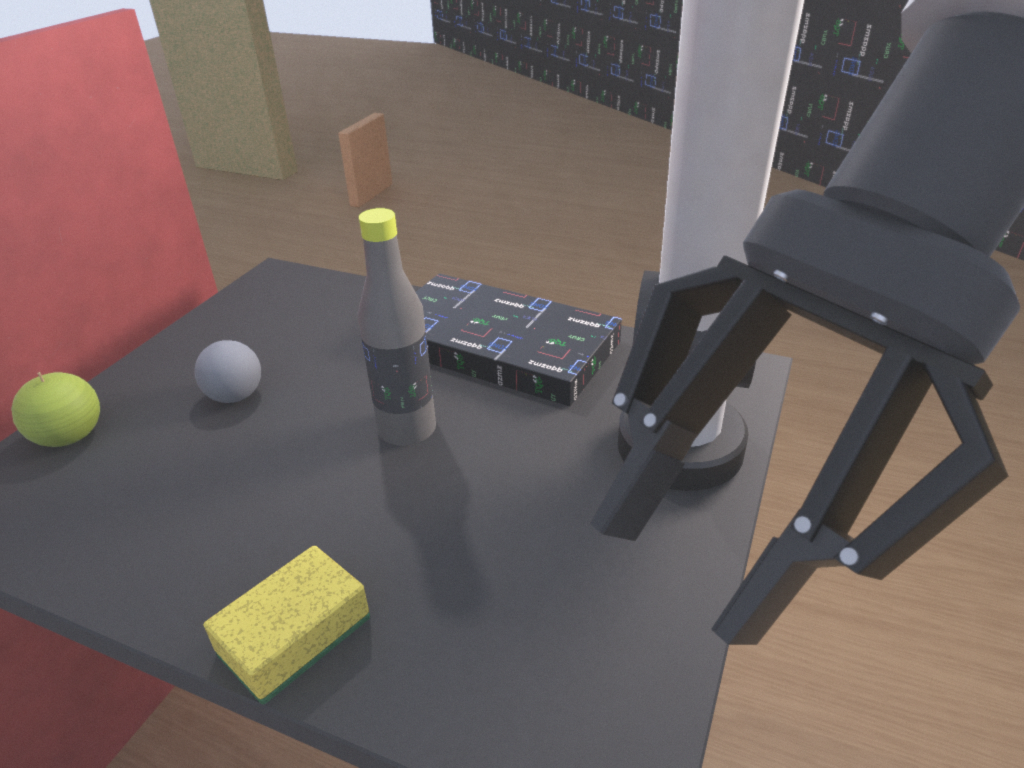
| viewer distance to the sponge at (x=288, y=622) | 541 millimeters. |
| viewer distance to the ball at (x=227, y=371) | 775 millimeters. |
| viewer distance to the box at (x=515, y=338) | 843 millimeters. |
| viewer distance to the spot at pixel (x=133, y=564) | 638 millimeters. |
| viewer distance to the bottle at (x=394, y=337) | 678 millimeters. |
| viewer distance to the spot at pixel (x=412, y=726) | 516 millimeters. |
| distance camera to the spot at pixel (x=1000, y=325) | 212 millimeters. |
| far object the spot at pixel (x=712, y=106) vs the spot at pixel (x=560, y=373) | The spot at pixel (x=560, y=373). |
